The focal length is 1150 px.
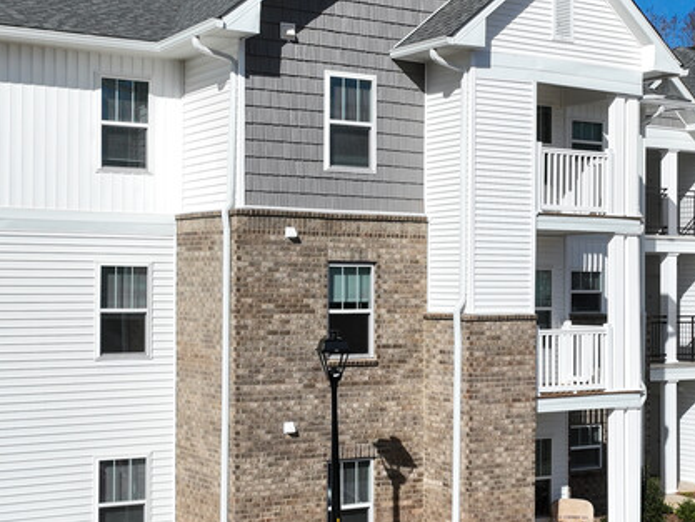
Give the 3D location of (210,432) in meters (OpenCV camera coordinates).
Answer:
(-2.07, 2.61, 17.49)

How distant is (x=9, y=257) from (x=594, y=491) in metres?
12.8

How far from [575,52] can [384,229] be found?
14.6 feet

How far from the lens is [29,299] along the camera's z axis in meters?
17.8

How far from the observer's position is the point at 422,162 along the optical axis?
749 inches

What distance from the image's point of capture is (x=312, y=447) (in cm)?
1778

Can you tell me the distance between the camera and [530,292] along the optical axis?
1882 cm

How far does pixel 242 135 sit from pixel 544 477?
9.51 m

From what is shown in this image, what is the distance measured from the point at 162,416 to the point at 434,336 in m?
4.59

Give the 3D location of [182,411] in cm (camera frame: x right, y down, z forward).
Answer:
(-264, 242, 1855)

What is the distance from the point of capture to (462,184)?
18.2 metres

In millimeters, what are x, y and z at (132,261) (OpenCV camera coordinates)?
(-3443, 9, 18667)

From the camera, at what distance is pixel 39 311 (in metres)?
17.8

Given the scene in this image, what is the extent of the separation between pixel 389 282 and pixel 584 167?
4.10m

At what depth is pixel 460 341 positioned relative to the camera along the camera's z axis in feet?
59.3

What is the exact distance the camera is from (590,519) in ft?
66.4

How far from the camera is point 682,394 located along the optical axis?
29.2 meters

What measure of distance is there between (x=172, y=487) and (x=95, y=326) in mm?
2918
